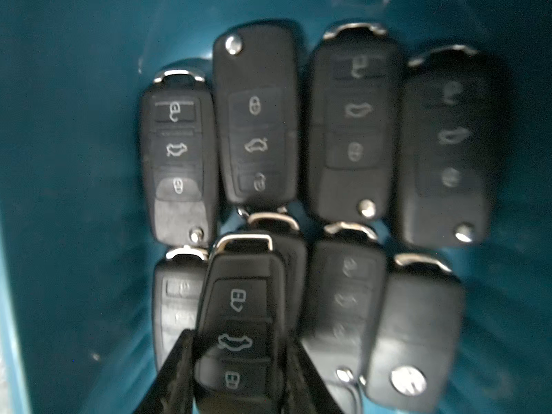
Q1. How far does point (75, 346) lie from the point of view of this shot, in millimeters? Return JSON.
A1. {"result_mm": 69}

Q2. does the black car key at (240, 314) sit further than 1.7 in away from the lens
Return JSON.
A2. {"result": true}

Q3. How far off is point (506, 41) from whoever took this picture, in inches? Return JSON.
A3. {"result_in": 3.4}

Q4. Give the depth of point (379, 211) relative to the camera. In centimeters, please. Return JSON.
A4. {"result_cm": 9.6}

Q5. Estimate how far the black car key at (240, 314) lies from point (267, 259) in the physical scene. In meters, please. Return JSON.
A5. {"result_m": 0.019}

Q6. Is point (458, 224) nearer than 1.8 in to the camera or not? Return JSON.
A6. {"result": false}

